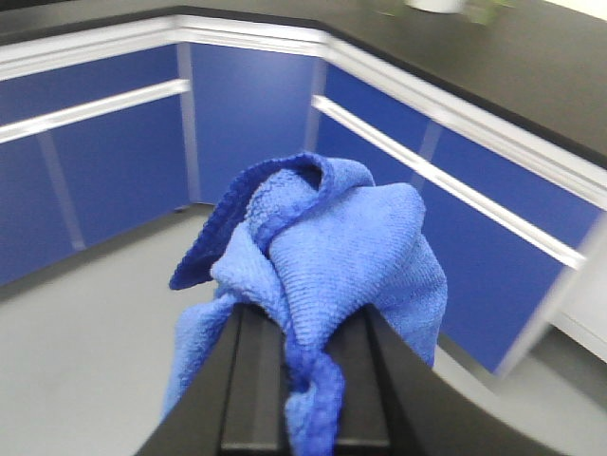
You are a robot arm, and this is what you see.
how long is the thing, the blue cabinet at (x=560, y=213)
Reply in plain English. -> I'd guess 345 mm.
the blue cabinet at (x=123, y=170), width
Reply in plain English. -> Probably around 339 mm.
